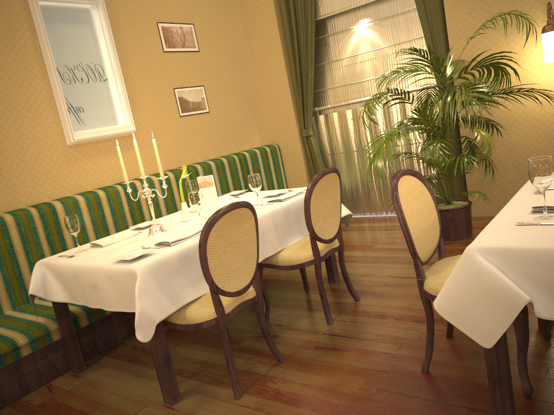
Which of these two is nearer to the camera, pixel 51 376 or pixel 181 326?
pixel 181 326

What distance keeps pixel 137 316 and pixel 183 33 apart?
3.68m

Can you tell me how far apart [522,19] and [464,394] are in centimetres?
338

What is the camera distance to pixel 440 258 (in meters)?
2.43

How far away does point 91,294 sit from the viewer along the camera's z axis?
101 inches

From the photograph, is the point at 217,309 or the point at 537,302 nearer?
the point at 537,302

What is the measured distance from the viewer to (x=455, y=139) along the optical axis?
4688 mm

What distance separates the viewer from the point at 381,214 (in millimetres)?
5545

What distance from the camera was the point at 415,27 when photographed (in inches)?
190

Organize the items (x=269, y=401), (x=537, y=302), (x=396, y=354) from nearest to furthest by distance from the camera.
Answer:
(x=537, y=302) → (x=269, y=401) → (x=396, y=354)

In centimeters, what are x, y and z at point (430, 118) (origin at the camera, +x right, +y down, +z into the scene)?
(127, -74, 397)

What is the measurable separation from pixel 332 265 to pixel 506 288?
2.20m

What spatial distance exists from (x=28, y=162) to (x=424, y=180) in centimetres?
298

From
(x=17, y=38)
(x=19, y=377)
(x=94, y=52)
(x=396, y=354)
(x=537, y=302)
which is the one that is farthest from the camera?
(x=94, y=52)

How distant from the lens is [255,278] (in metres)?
2.55

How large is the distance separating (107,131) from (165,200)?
0.81m

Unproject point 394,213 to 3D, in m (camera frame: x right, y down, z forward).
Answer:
(1.33, 0.06, 5.44)

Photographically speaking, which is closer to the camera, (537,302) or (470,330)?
(537,302)

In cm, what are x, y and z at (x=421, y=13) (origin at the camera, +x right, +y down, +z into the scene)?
(138, -185, 456)

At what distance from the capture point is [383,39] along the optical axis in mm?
5063

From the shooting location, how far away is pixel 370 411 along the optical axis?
2.08 m

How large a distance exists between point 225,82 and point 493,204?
10.3 feet

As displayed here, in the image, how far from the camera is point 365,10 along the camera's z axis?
16.7 ft
